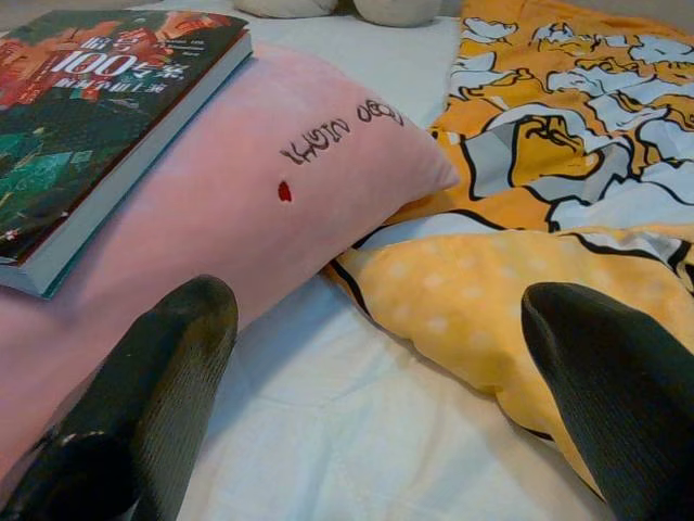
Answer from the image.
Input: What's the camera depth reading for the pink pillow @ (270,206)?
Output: 0.219 m.
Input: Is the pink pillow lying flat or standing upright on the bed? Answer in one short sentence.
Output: The pink pillow is lying flat on the bed.
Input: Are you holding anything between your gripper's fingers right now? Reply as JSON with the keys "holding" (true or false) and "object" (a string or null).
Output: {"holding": false, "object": null}
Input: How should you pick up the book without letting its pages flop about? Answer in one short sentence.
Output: Grip it firmly across both covers so that it stays closed, and lift it slowly because it looks thick.
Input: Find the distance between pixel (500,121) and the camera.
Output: 0.465 m.
